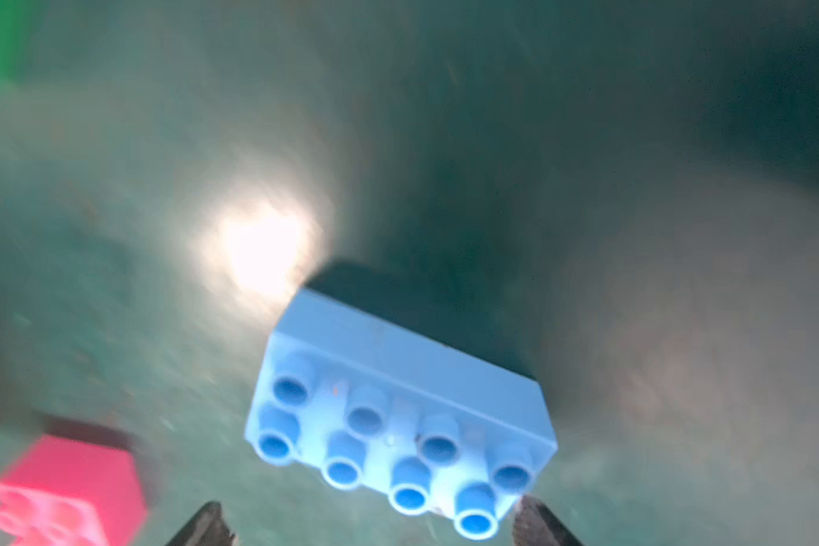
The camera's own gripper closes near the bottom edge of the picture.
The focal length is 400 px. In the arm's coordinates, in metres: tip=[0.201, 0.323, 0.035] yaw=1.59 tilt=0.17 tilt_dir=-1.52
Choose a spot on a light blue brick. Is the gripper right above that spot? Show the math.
Light blue brick: at (399, 406)
Where the gripper would land: (377, 438)
Error right in the picture ≈ 0.008 m
Error up in the picture ≈ 0.030 m
Picture right, in the arm's axes = (cos(yaw), sin(yaw)) = (cos(1.59), sin(1.59)) = (-0.019, 1.000)
Picture up, in the arm's axes = (-sin(yaw), cos(yaw)) = (-1.000, -0.019)
Move = error right * picture right + error up * picture up = 0.008 * (-0.019, 1.000) + 0.030 * (-1.000, -0.019) = (-0.030, 0.007) m
New position = tip + move = (0.201, 0.323) + (-0.030, 0.007) = (0.171, 0.330) m
Distance to move = sqrt((-0.030)^2 + 0.007^2) = 0.031 m
Lined up (within 0.02 m)? 0.031 >= 0.02, so no
